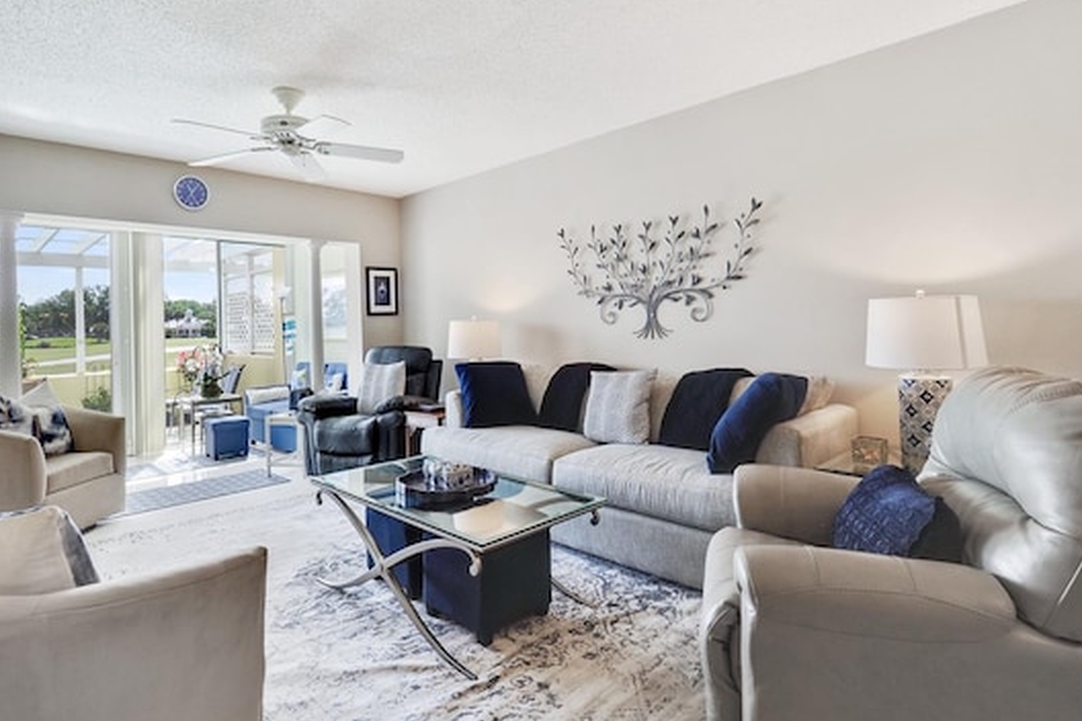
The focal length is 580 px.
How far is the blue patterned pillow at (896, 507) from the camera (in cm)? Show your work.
Opposite edges: (832, 527), (960, 527)
Actual size ≈ 33.6 cm
Size in the image = 960 - 832 = 128 px
Depth = focal length · actual size / size in the image = 580 · 33.6 / 128 = 152.2 cm
